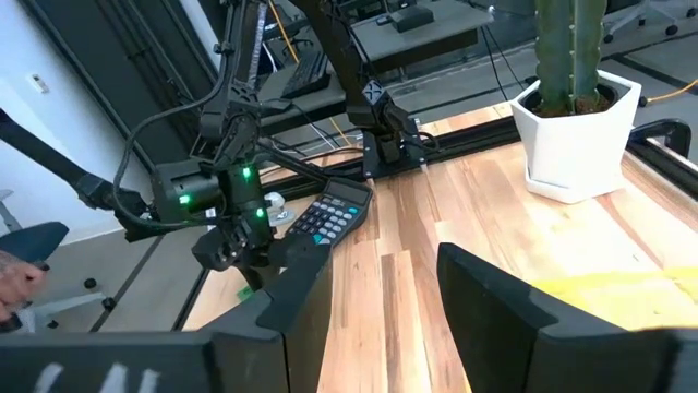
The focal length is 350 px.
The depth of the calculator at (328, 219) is 0.61 meters.
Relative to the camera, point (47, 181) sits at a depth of 2.44 meters.
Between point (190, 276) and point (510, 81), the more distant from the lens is point (510, 81).
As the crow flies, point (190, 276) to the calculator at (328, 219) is 1.79 meters.
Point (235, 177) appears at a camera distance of 0.42 meters.
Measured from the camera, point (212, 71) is 3.11 meters away.
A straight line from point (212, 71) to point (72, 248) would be 1.88 meters long.
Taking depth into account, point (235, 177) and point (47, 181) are 2.86 meters apart.
